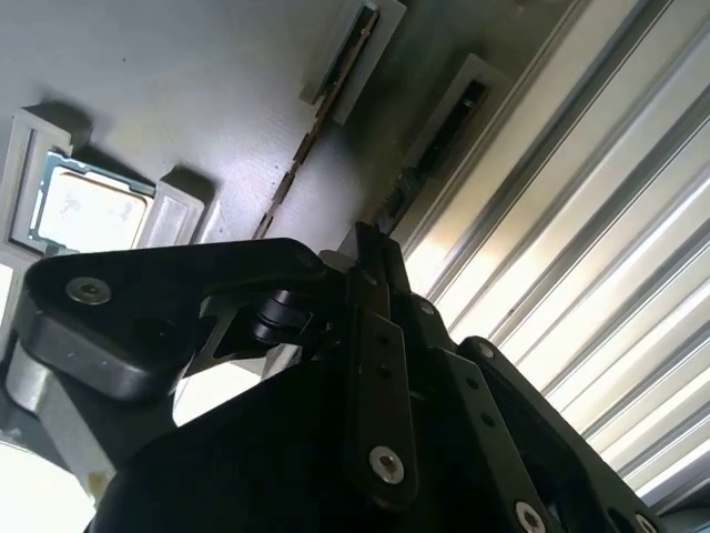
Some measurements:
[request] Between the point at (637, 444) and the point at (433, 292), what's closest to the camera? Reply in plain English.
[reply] The point at (433, 292) is closer to the camera.
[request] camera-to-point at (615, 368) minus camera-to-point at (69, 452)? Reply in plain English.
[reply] 5.6 inches farther.
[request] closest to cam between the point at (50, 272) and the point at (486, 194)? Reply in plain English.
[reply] The point at (50, 272) sits closer.
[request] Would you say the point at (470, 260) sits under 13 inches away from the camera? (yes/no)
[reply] yes
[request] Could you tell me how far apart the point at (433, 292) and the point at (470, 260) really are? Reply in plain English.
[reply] Looks like 0.8 inches.
